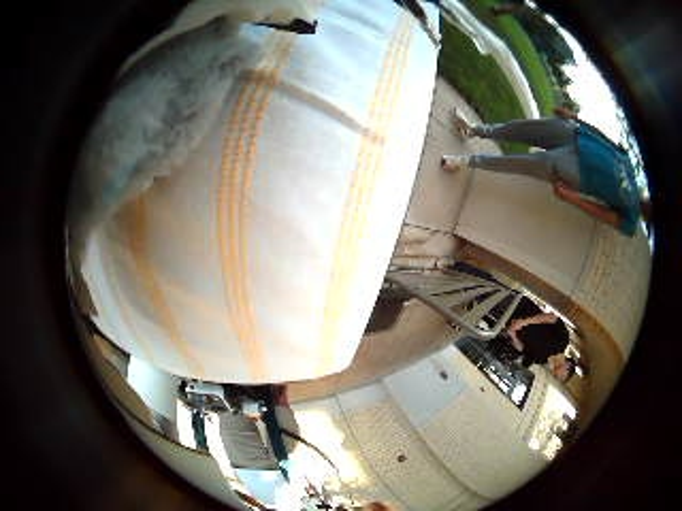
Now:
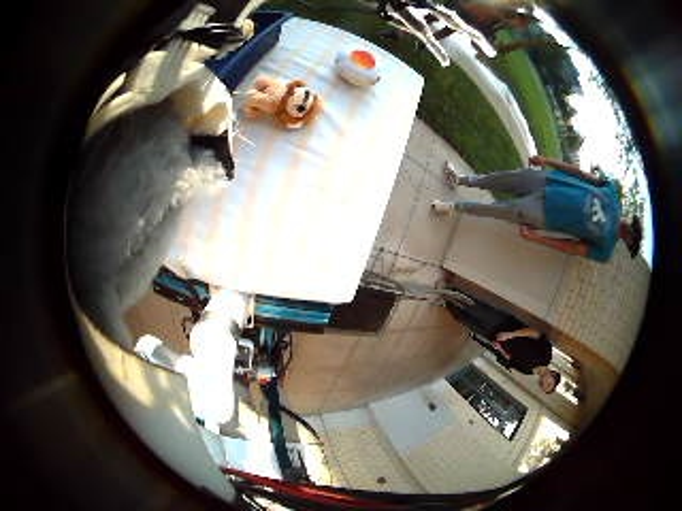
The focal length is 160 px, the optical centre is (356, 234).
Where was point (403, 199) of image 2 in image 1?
hidden
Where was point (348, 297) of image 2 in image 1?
[339, 365]
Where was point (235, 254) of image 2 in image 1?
out of view
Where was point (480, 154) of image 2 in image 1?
[488, 103]
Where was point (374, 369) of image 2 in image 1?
[385, 347]
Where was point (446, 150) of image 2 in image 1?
[452, 95]
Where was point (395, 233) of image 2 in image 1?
hidden
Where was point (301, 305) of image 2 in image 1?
hidden
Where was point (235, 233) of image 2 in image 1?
out of view
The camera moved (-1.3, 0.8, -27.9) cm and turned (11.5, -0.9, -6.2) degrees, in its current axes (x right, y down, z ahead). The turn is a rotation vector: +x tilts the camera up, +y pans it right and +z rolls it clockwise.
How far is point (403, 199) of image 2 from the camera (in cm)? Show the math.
Match in image 1: hidden, so can't triangulate
Depth ≈ 126.1 cm
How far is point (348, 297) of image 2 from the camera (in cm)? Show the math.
Match in image 1: (339, 365)
Lens distortion: too large to triangulate
Depth ≈ 39.3 cm
